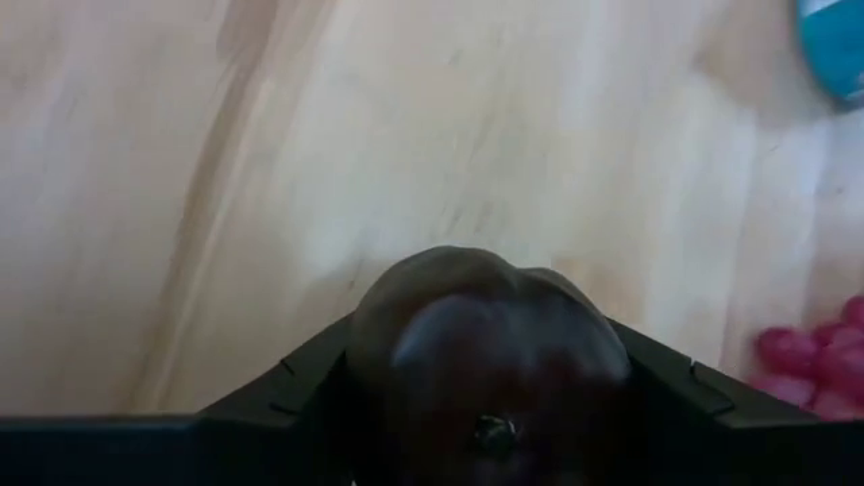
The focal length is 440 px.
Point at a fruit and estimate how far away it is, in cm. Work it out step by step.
Pixel: (787, 346)
Edge pixels: (783, 372), (790, 328)
Apparent size = sqrt((790 - 783)^2 + (372 - 328)^2) = 45 px
True size ≈ 1.7 cm
Distance from the camera = focal length * true size / apparent size = 440 * 1.7 / 45 = 16.6 cm
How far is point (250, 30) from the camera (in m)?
0.112
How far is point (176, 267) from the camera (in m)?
0.102
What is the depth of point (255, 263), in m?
0.109
